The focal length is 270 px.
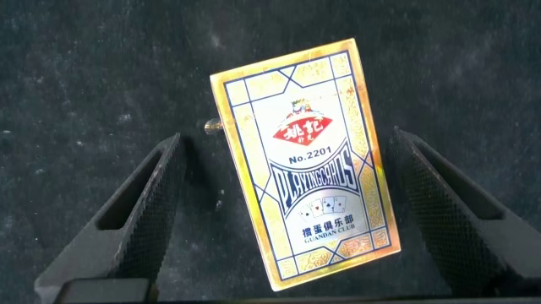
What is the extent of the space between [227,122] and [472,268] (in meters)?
0.092

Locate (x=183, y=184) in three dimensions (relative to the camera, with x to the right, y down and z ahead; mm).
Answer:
(-37, 15, 123)

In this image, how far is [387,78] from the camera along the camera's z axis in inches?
5.09

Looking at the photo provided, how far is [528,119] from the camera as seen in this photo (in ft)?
0.458

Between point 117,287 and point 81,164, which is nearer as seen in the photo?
point 117,287

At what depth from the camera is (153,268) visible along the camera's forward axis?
85mm

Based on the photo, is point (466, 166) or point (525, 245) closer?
point (525, 245)

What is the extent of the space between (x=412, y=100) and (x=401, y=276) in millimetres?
90

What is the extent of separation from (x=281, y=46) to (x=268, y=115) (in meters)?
0.034

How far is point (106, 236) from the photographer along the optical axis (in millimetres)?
72

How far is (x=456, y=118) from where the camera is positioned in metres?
0.135

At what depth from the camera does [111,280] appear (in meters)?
0.061

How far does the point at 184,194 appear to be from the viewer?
124mm

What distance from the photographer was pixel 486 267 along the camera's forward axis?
0.218 ft

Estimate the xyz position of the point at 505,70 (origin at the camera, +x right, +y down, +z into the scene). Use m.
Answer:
(0.121, -0.040, 0.135)

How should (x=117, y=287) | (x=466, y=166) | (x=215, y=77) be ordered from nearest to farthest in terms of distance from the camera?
(x=117, y=287)
(x=215, y=77)
(x=466, y=166)

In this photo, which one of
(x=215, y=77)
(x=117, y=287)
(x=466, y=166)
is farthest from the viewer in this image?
(x=466, y=166)

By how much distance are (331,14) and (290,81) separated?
0.040 meters

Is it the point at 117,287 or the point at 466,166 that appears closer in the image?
the point at 117,287

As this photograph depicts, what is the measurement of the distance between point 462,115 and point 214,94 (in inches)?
4.81

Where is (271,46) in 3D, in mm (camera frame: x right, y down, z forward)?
(3, -47, 122)

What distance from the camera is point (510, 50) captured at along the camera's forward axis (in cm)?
13.4

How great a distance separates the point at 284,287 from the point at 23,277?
0.114m
